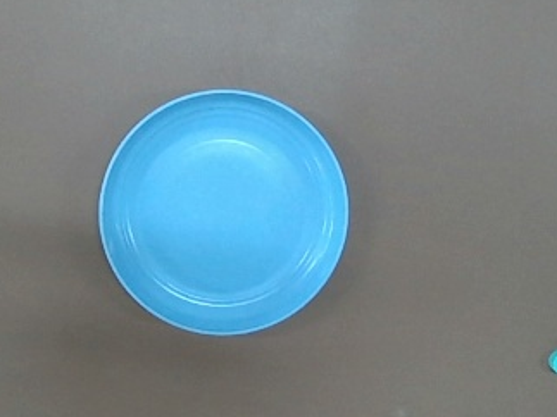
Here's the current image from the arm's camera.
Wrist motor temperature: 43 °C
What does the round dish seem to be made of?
Shiny plastic, it seems
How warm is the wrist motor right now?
The wrist motor is at 43 °C.
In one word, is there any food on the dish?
No
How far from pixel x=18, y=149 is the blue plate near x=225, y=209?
6.9 inches or so.
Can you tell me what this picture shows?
An empty, round blue plate sits on a plain grey-brown surface, with a bit of a small turquoise object showing at the right edge.
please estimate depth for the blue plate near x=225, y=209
Depth: 21.4 inches.
